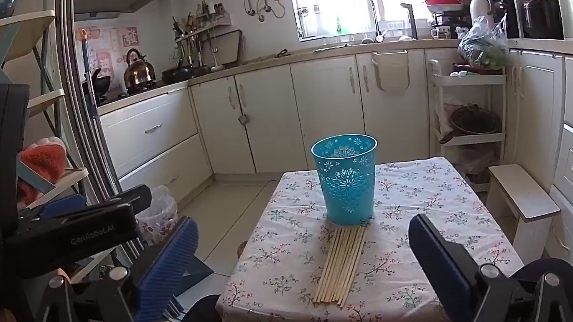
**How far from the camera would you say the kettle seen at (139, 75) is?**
about 141.5cm

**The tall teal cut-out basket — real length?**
about 19.3cm

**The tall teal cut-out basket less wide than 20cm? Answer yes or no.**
yes

